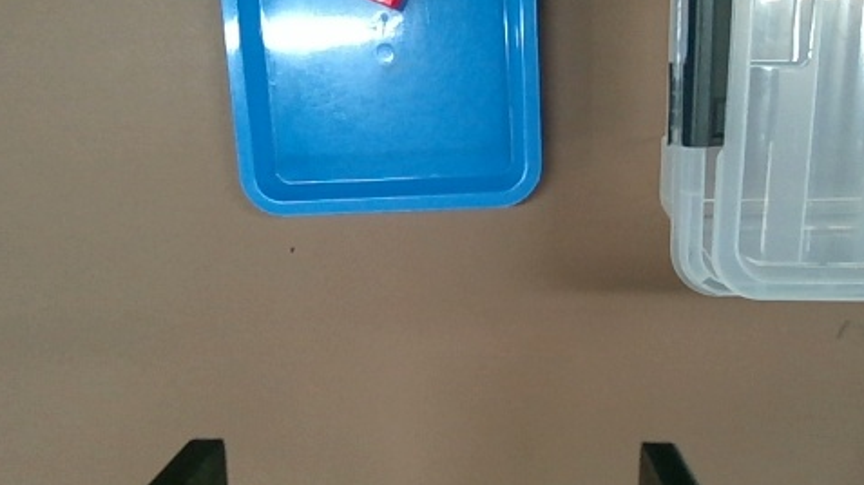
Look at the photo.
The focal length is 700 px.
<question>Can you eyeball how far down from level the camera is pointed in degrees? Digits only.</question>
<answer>76</answer>
